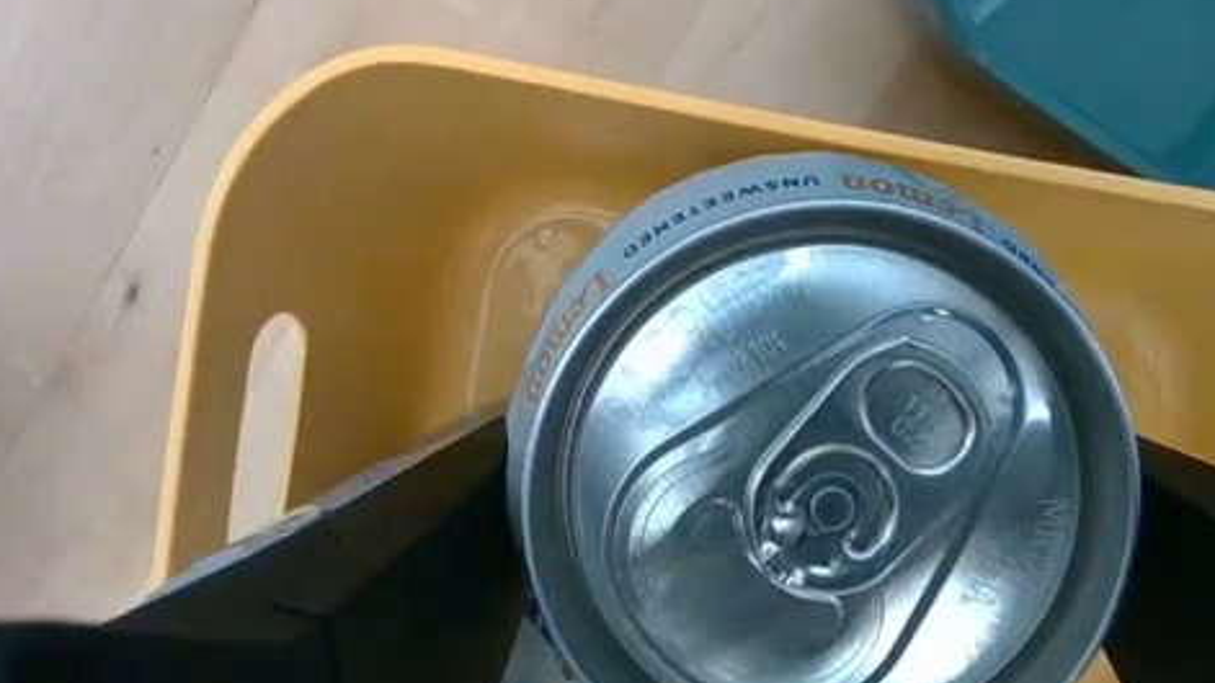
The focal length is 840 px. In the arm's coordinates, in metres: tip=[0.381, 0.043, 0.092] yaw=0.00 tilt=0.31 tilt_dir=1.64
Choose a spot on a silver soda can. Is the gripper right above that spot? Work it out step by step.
Silver soda can: pixel (824, 524)
Spot straight below the gripper: (811, 453)
Offset right in the image ≈ -0.001 m
Offset up in the image ≈ 0.001 m
Image right, in the arm's axes = (cos(yaw), sin(yaw)) = (cos(0.00), sin(0.00)) = (1.000, 0.000)
Image up, in the arm's axes = (-sin(yaw), cos(yaw)) = (0.000, 1.000)
Move = offset right × image right + offset up × image up = -0.001 × (1.000, 0.000) + 0.001 × (0.000, 1.000) = (-0.001, 0.001) m
New position = tip + move = (0.381, 0.043) + (-0.001, 0.001) = (0.380, 0.044) m
Length of the move = √((-0.001)² + 0.001²) = 0.001 m
Lined up (within 0.02 m)? 0.001 < 0.02, so yes
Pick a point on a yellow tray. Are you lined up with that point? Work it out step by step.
Yellow tray: pixel (367, 171)
Spot straight below the gripper: (811, 453)
Offset right in the image ≈ -0.078 m
Offset up in the image ≈ 0.043 m
Image right, in the arm's axes = (cos(yaw), sin(yaw)) = (cos(0.00), sin(0.00)) = (1.000, 0.000)
Image up, in the arm's axes = (-sin(yaw), cos(yaw)) = (0.000, 1.000)
Move = offset right × image right + offset up × image up = -0.078 × (1.000, 0.000) + 0.043 × (0.000, 1.000) = (-0.078, 0.043) m
New position = tip + move = (0.381, 0.043) + (-0.078, 0.043) = (0.303, 0.086) m
Length of the move = √((-0.078)² + 0.043²) = 0.089 m
Lined up (within 0.02 m)? 0.089 ≥ 0.02, so no
